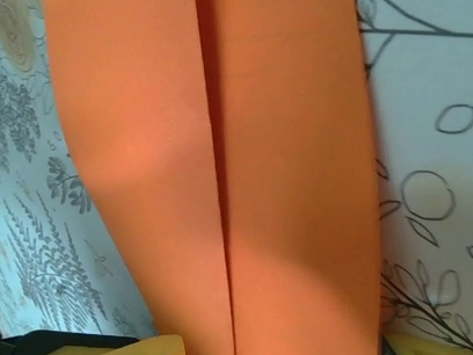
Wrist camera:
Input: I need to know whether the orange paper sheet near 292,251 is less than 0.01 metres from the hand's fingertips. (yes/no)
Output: no
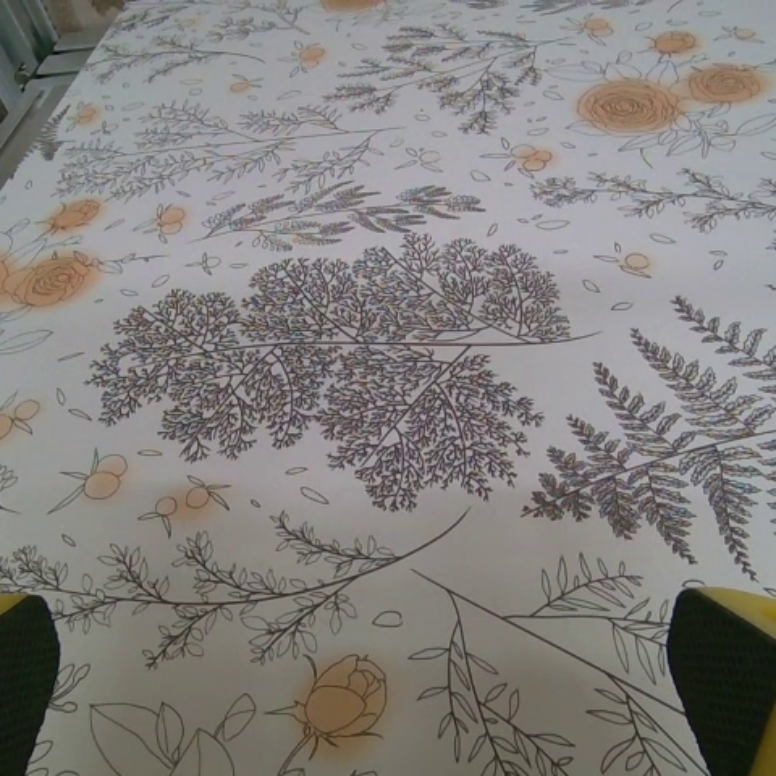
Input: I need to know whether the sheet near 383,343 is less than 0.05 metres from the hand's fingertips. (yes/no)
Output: no
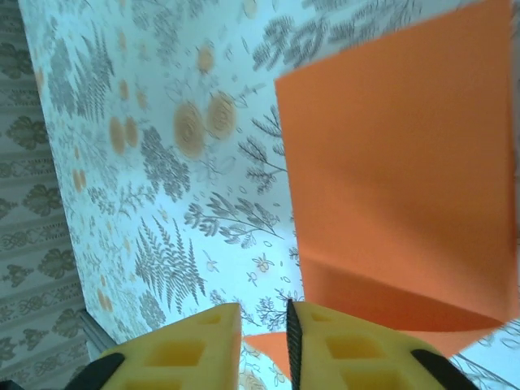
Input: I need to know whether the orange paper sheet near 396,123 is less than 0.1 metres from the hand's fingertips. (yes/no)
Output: yes
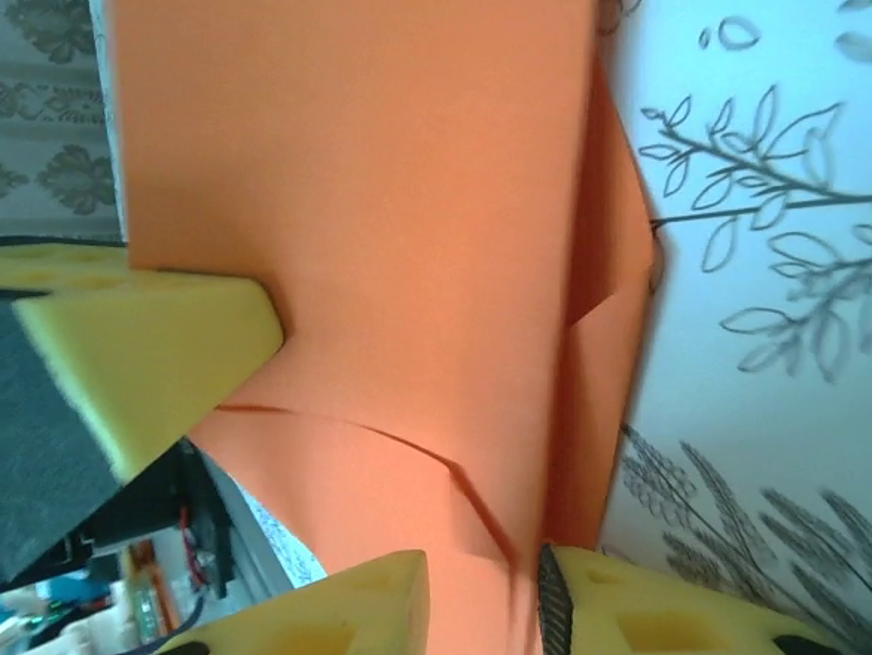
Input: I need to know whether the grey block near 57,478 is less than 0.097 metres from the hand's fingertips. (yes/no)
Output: yes
